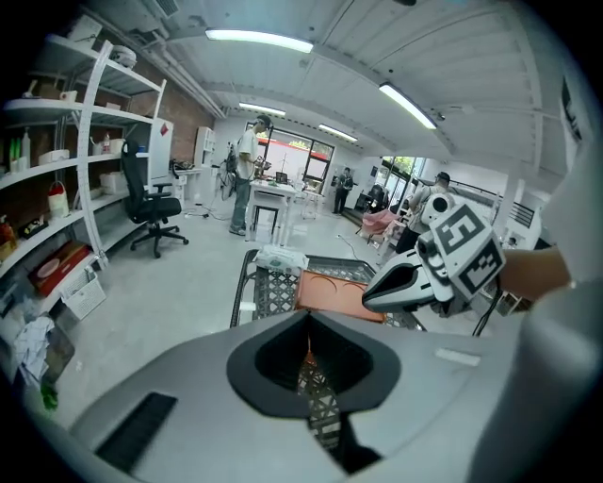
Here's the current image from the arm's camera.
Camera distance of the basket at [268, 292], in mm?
Around 420 mm.

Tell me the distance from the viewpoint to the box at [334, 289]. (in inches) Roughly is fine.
Around 16 in.

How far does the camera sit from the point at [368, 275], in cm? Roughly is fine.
Around 66 cm.

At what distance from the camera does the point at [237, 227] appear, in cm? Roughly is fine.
Around 203 cm.

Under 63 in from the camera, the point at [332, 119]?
No.

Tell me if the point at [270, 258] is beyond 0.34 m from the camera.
Yes.

